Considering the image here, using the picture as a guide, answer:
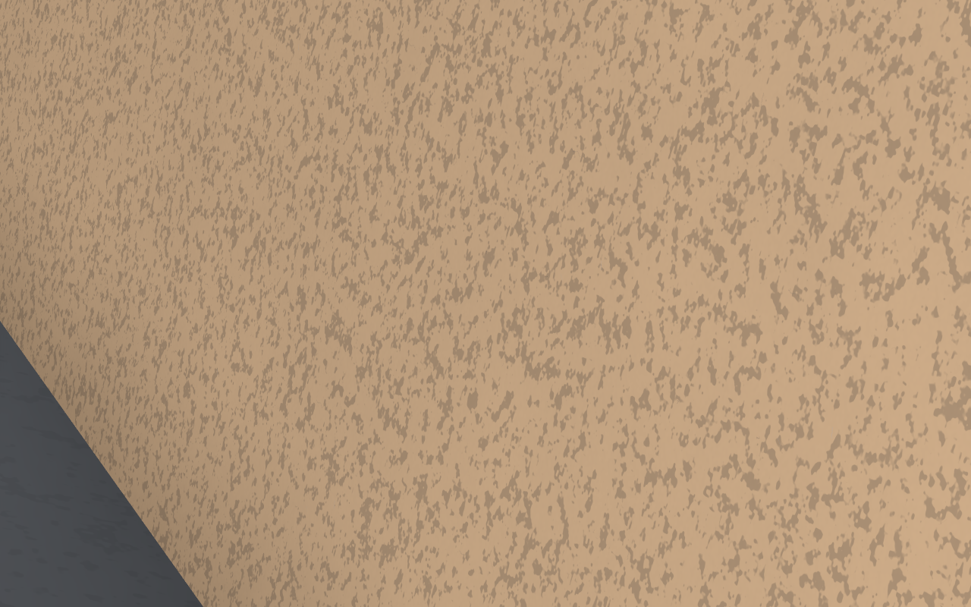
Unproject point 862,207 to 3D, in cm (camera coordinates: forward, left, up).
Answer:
(28.4, -4.1, 1.0)

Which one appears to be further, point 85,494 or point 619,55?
point 85,494

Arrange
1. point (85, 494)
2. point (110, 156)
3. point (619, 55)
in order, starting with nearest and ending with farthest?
point (619, 55)
point (85, 494)
point (110, 156)

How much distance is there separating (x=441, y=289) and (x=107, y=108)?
0.535ft

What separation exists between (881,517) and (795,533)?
1.6 centimetres

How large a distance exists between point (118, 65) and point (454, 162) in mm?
157

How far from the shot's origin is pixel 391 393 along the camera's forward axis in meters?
0.384

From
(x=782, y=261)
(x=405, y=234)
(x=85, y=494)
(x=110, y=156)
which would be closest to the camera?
(x=782, y=261)

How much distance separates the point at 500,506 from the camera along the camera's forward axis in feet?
1.147

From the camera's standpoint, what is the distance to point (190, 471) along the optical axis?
1.483ft

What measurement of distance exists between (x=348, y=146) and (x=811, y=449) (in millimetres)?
141

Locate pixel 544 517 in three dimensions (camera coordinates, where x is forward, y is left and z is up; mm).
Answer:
(338, -8, -28)

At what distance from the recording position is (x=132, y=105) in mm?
504

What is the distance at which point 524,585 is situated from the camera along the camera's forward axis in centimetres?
34.1

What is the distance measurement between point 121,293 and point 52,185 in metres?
0.056

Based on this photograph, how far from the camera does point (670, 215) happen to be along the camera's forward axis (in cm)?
32.0

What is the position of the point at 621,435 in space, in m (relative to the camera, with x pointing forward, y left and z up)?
(0.324, -0.017, -0.016)

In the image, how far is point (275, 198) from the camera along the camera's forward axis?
1.423 feet

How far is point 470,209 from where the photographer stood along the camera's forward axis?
0.369m

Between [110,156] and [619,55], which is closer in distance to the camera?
[619,55]

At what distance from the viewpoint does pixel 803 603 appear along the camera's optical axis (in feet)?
0.934

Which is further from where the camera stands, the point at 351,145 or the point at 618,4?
the point at 351,145
